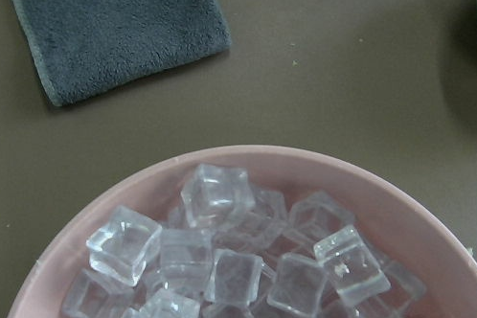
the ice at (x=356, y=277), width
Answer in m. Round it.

The ice at (x=356, y=277): about 0.02 m.

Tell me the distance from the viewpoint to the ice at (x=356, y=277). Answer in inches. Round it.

The camera is 8 in from the ice at (x=356, y=277).

